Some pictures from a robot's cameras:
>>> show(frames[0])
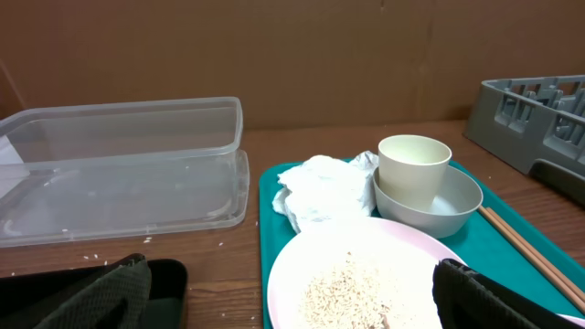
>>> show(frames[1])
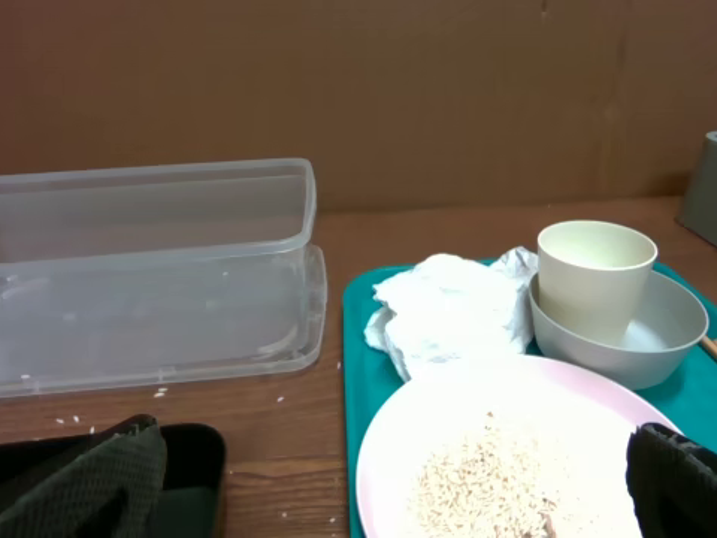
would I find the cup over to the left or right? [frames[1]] Right
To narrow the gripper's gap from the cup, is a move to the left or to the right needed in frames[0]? Right
